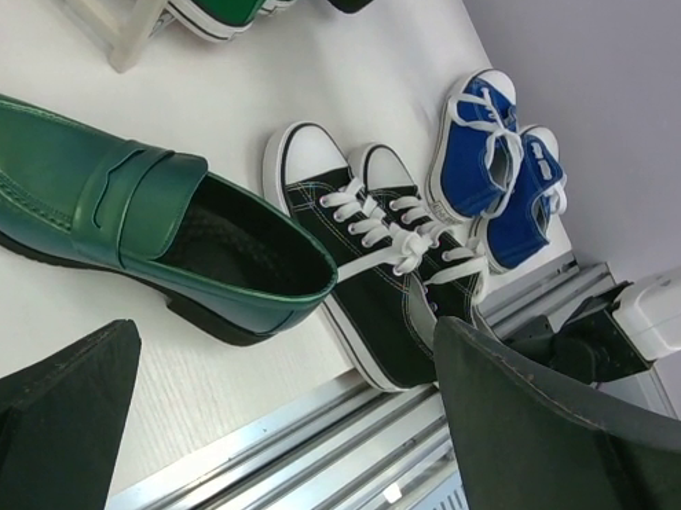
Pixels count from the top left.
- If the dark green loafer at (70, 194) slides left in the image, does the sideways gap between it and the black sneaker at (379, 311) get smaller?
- No
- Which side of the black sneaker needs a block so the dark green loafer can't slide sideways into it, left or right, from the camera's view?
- Left
